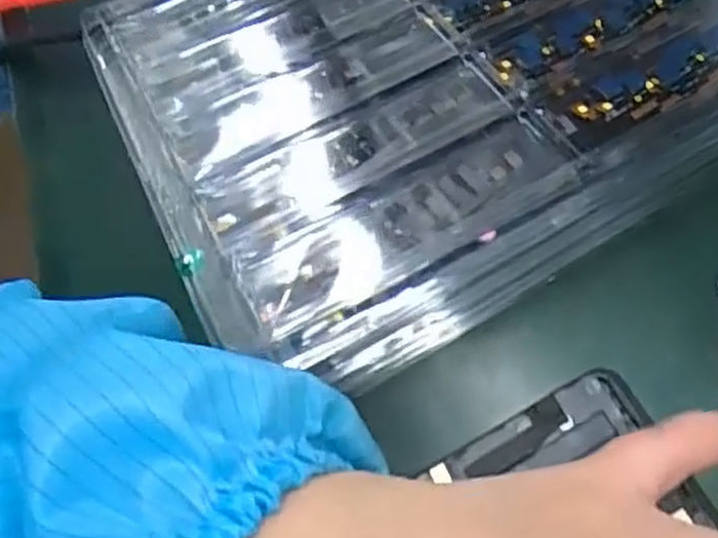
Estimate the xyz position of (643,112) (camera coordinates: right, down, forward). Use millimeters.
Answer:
(110, -60, 284)

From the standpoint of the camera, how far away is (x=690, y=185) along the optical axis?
0.924 feet

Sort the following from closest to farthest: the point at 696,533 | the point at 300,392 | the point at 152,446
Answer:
1. the point at 696,533
2. the point at 152,446
3. the point at 300,392

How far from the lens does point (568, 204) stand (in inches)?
10.89

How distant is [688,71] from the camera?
29.3 cm

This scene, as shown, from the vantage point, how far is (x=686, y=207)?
286mm

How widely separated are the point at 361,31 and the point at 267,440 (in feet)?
0.687

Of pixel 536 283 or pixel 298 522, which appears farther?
pixel 536 283

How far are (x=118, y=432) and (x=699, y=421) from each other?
0.138 metres

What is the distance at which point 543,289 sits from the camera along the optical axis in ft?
0.971

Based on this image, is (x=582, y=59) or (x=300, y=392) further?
(x=582, y=59)

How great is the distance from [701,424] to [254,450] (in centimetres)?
11.0

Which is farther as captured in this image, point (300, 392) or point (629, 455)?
point (300, 392)

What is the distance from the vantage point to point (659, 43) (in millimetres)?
300

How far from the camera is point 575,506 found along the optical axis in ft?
0.567

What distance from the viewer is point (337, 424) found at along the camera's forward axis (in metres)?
0.219

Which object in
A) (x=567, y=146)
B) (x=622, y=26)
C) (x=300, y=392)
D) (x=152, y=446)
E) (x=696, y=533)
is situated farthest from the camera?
(x=622, y=26)

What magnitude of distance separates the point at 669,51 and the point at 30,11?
1.177 ft

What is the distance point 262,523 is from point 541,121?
0.176m

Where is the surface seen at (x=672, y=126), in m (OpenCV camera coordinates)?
(0.118, -0.053, 0.277)

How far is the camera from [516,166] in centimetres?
28.3

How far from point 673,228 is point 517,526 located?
0.164 m

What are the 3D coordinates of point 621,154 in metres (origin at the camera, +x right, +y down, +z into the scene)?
(0.097, -0.042, 0.275)
